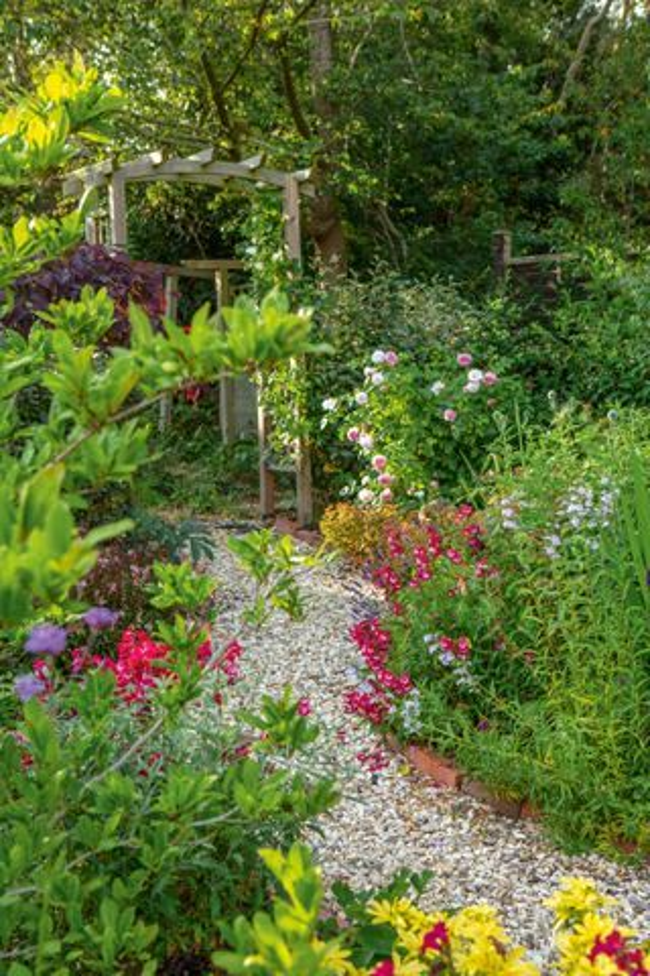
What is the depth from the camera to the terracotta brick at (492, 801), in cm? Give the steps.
Opposite edges: (461, 784), (521, 814)
Actual span across the view ~ 19.5 cm
Span in pixels = sqrt((521 - 461)**2 + (814 - 784)**2) = 67 px
Focal length ~ 1170 px
Depth = focal length * actual span / span in pixels = 1170 * 19.5 / 67 = 340.5 cm
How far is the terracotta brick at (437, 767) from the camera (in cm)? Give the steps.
Opposite edges: (405, 751), (461, 784)
Actual span across the view ~ 20.3 cm
Span in pixels = sqrt((461 - 405)**2 + (784 - 751)**2) = 65 px
Depth = focal length * actual span / span in pixels = 1170 * 20.3 / 65 = 365.4 cm
